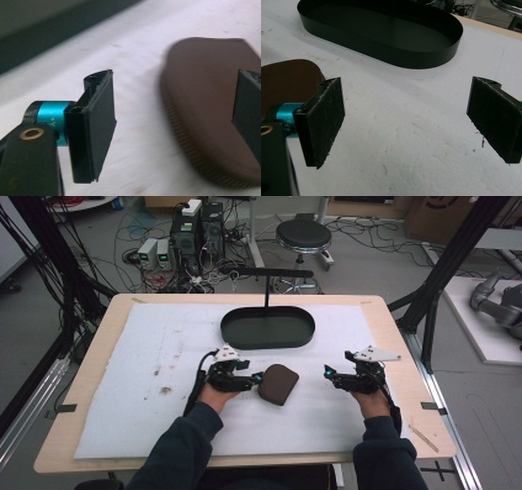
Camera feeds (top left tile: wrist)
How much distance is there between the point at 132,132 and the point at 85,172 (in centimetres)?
8.3

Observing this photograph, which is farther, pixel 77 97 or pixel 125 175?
pixel 77 97

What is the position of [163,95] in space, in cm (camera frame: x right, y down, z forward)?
(2.4, -0.2, 17.7)

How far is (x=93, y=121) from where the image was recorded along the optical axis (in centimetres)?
7.4

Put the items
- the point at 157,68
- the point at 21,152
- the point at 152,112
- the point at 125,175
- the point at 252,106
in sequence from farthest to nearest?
the point at 157,68 → the point at 152,112 → the point at 125,175 → the point at 252,106 → the point at 21,152

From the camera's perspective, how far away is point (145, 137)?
155 mm

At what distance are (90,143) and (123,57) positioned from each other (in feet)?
0.438

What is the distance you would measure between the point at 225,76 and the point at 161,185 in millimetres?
99

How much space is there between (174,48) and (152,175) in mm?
106

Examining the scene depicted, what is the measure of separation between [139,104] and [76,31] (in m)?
0.084

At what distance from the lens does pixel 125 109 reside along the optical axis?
16.7 cm

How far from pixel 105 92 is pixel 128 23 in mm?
155

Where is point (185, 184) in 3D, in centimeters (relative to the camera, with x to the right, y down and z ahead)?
(3.2, 5.0, 14.0)

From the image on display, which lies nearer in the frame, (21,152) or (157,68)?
(21,152)

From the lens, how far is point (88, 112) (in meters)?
0.071

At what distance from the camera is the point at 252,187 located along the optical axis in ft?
0.466

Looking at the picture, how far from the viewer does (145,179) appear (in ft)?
0.457

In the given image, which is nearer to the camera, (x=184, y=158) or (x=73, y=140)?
(x=73, y=140)

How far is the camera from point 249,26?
0.822ft

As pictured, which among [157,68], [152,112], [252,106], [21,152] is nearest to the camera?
[21,152]

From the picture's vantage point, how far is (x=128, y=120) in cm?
16.2

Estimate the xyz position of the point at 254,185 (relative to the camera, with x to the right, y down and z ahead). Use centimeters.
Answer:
(7.4, 5.2, 14.0)

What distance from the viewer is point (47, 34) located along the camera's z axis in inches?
7.10
